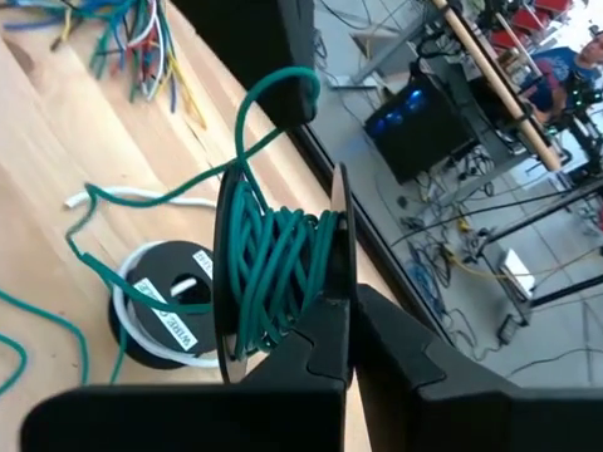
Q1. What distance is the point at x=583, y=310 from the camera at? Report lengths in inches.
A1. Roughly 149.3 inches

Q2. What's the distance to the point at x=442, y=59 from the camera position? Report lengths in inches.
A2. Roughly 92.1 inches

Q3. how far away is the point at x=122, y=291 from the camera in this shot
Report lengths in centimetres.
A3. Roughly 22.5 centimetres

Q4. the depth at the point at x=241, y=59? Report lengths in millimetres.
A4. Roughly 120 millimetres

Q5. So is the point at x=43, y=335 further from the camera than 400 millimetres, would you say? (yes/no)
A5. No

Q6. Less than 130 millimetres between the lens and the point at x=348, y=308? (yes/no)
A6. Yes

